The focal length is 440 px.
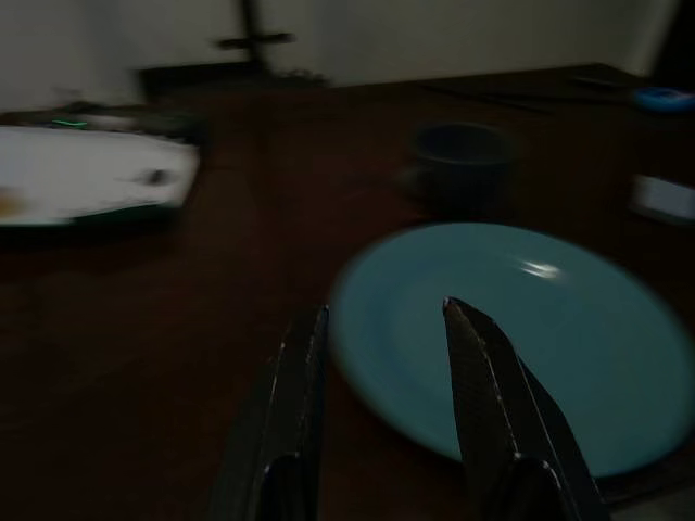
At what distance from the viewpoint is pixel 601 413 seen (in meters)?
0.227

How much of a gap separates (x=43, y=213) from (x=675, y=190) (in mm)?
571

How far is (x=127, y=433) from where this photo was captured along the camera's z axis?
23.3cm

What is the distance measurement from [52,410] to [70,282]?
0.386 ft

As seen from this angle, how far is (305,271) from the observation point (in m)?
0.338

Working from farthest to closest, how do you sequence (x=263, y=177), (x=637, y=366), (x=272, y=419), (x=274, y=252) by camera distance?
(x=263, y=177) > (x=274, y=252) > (x=637, y=366) > (x=272, y=419)

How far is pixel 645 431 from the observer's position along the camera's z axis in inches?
8.40

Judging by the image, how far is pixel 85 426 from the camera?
0.775ft

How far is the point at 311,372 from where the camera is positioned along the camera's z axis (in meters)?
0.080

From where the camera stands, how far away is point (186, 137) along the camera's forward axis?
488 mm

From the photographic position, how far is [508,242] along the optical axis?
0.341 metres

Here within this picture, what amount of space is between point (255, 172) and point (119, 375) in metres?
0.271

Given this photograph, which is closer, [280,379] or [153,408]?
[280,379]

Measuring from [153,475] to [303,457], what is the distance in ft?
0.615

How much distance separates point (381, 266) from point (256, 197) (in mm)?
174

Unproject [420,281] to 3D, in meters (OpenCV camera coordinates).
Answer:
(0.048, 0.016, 0.318)

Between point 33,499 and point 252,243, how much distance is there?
21.4 cm

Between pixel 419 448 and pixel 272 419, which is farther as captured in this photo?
pixel 419 448

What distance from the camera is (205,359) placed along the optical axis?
272mm

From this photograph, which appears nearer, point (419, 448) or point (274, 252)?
point (419, 448)

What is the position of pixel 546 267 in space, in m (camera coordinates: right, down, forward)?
(0.139, 0.006, 0.321)

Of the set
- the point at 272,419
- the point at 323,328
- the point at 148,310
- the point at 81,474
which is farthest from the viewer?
the point at 148,310

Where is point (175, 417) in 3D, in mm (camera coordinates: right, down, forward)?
(-96, 86, 240)
